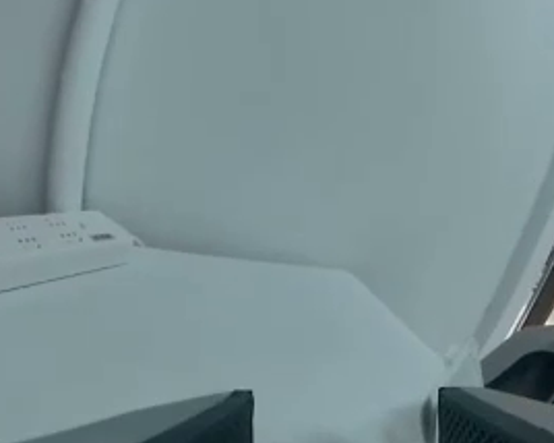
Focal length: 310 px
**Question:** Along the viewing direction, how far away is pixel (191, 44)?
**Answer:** 13.7 inches

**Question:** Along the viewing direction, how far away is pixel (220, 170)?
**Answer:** 16.0 inches

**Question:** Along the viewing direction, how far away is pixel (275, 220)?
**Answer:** 17.7 inches

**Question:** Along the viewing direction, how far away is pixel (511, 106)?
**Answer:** 18.6 inches

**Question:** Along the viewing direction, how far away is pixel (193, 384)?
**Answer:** 8.2 inches

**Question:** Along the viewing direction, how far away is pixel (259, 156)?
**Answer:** 16.2 inches

